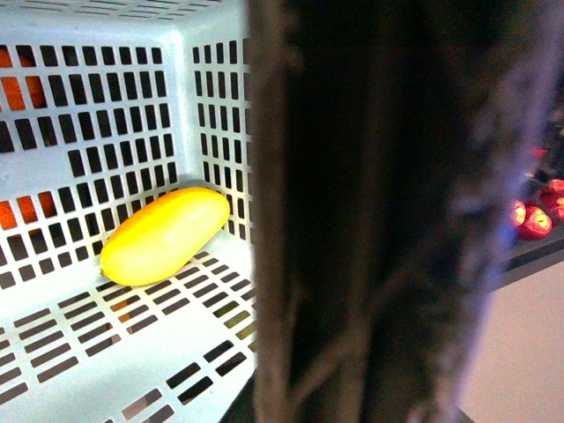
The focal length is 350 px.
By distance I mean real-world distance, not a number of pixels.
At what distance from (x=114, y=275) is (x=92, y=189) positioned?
0.073m

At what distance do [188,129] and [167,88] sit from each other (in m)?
0.039

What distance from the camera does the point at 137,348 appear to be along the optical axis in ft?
0.811

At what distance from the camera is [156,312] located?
10.75 inches

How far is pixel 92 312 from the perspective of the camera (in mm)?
272

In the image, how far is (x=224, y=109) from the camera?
11.31 inches

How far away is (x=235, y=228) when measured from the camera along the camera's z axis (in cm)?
33.7

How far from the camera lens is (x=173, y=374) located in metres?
0.231

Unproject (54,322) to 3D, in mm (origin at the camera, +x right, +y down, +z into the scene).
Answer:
(-175, 82, 268)

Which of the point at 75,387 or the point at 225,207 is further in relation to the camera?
the point at 225,207

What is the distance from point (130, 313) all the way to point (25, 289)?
86 mm

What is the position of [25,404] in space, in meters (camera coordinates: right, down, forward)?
(-0.155, 0.113, 0.211)

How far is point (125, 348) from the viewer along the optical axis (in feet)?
0.811

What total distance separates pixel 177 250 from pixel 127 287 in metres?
0.054

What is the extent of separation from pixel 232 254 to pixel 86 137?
154mm

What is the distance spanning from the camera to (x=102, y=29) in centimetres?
25.4

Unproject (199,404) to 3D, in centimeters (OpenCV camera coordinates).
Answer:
(-5.0, 11.5, 21.3)

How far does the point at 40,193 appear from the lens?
263 millimetres

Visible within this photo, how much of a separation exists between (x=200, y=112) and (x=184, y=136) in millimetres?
31
